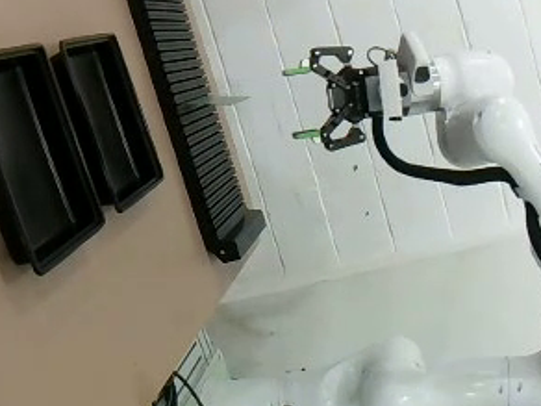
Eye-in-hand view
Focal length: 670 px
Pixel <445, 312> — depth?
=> 2.13m.
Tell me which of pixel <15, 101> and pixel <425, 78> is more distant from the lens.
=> Pixel <425, 78>.
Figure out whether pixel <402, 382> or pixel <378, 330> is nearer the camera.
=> Pixel <402, 382>.
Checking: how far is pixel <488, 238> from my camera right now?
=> 2.12m.
